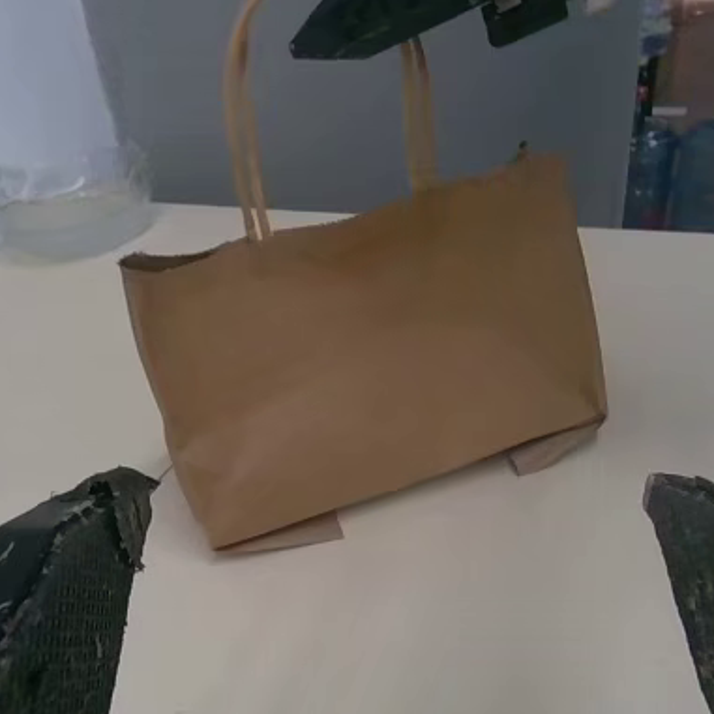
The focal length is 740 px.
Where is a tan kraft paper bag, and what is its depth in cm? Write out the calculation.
Position in the image: (340, 364)
Edges: (131, 309), (565, 179)
Size in pixels = √((565 − 131)² + (309 − 179)²) = 453 px
True size ≈ 19.2 cm
Distance from the camera = focal length × true size / size in pixels = 740 × 19.2 / 453 = 31.4 cm
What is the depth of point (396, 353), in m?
0.325
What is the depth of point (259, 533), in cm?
32.9
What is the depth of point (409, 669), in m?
0.274
